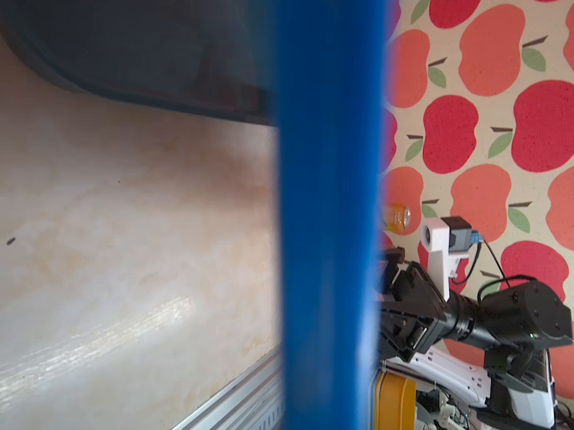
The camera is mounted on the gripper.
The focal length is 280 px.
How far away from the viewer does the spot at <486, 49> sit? 62.9 cm
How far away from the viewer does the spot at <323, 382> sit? 6.0 cm
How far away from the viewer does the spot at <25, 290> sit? 22.8 cm
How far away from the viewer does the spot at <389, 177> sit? 80.1 cm
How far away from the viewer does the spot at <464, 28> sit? 65.4 cm
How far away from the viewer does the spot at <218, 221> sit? 35.7 cm
